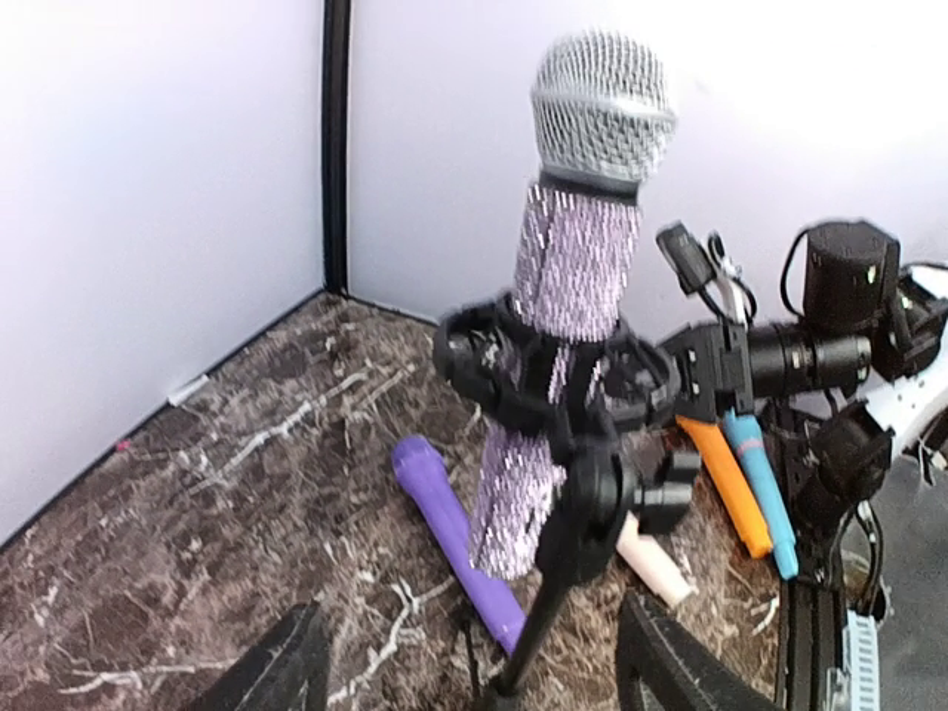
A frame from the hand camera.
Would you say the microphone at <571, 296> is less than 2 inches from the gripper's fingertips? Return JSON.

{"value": false}

